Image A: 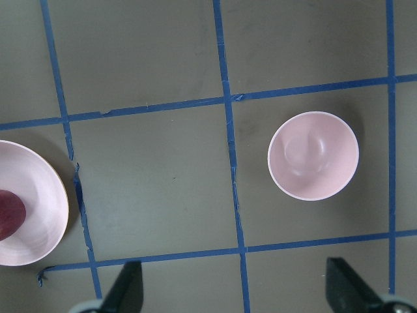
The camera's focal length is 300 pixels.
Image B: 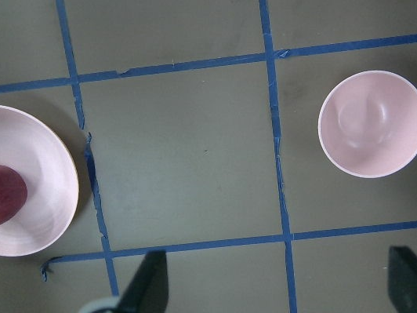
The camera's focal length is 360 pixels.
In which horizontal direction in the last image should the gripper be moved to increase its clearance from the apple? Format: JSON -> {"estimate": "right"}
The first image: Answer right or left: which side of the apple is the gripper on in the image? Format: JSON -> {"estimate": "right"}
